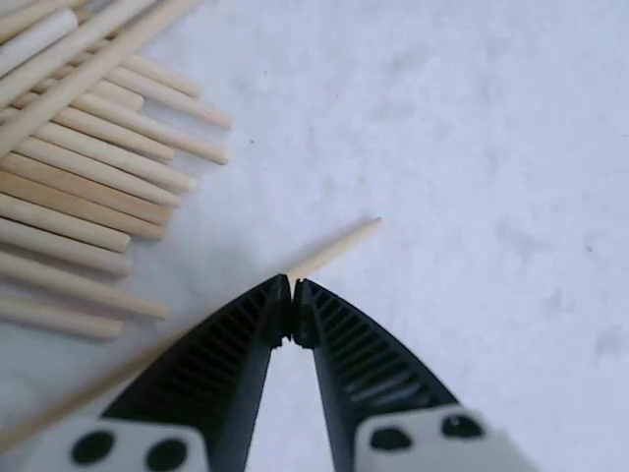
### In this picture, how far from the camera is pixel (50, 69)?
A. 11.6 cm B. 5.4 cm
A.

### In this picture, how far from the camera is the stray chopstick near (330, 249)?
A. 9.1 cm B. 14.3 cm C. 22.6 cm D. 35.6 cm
B.

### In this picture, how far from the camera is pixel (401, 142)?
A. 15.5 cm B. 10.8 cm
A.

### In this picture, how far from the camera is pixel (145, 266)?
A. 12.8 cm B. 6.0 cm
A.

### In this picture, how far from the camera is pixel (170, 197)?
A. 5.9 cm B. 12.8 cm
B.

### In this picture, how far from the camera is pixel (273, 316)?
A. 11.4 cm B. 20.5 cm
A.

